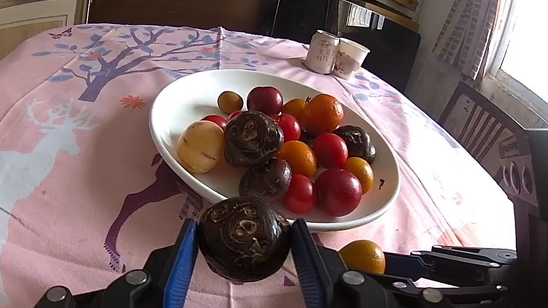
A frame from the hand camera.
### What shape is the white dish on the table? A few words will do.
Oval with a raised rim

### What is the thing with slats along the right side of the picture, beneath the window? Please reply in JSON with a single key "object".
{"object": "chair"}

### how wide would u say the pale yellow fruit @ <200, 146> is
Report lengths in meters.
0.036

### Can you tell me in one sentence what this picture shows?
A gripper holds a dark, round, mushroom-like item in front of a white dish of colorful round produce on a pink patterned tablecloth.

